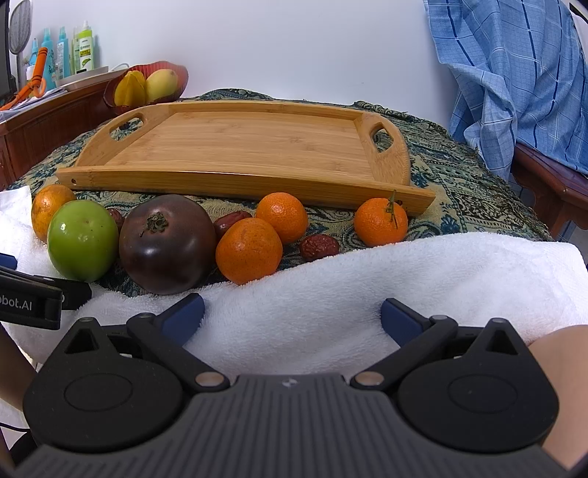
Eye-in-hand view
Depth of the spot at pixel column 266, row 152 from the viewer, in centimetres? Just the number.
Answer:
28.4
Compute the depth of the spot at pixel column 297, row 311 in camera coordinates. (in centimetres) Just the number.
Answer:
13.7
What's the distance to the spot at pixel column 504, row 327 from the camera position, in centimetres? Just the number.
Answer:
6.9
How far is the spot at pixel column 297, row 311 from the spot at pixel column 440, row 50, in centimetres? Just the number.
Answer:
77.1
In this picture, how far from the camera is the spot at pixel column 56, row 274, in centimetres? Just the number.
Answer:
14.5
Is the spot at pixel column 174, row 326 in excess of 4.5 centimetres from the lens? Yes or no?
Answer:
yes
